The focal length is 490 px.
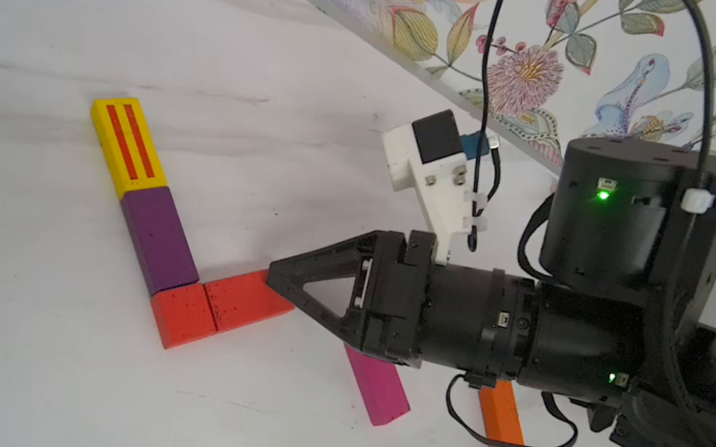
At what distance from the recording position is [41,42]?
297 mm

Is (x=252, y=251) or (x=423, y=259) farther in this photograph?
(x=252, y=251)

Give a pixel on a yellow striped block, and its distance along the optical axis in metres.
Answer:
[130, 144], 0.294 metres

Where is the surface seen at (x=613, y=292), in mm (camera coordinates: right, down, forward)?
(109, 30, 234)

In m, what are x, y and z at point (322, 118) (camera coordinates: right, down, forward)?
(-0.033, -0.080, 0.431)

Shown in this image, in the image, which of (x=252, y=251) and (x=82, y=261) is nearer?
(x=82, y=261)

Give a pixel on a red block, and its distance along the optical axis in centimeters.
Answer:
[242, 302], 30.2 centimeters

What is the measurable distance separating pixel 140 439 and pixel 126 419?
0.013 metres

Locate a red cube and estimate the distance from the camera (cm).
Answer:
(183, 317), 27.2 cm

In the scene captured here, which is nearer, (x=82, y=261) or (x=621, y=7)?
(x=82, y=261)

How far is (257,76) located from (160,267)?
185mm

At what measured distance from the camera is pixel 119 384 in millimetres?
250

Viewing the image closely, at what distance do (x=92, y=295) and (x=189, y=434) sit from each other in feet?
0.306

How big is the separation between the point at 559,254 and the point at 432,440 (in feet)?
0.666

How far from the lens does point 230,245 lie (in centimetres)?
32.9

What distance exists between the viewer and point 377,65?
506 mm

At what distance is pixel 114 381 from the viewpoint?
0.249 m

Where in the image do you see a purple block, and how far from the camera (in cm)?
(157,240), 28.2 cm

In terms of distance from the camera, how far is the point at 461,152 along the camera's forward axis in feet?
0.979

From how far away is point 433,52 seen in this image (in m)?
0.587

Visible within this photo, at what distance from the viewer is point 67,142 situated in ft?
0.928
